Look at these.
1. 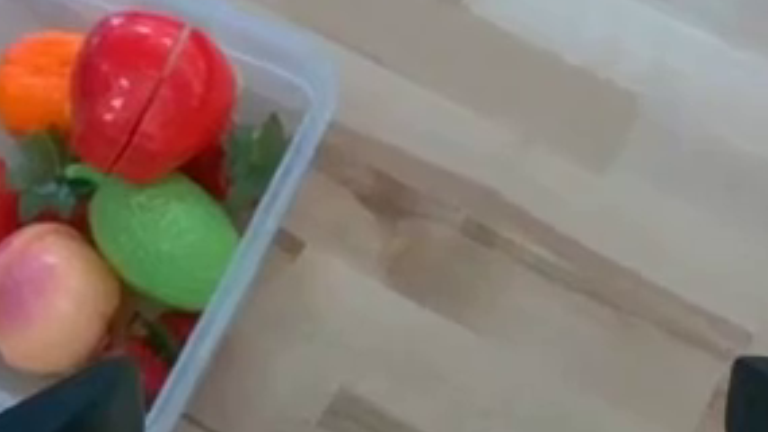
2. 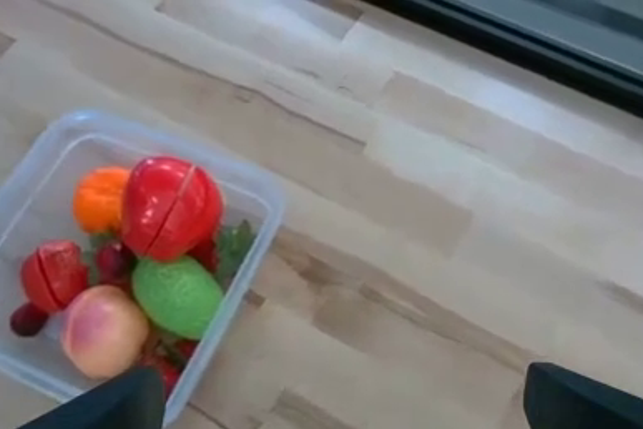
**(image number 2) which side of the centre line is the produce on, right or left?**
left

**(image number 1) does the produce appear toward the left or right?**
left

